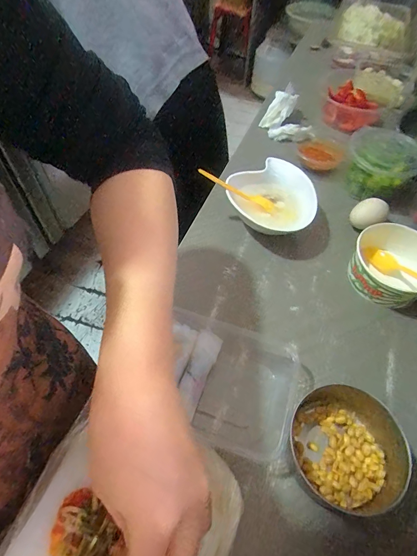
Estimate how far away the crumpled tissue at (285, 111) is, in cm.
61.0
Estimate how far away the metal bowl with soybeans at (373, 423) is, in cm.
30.5
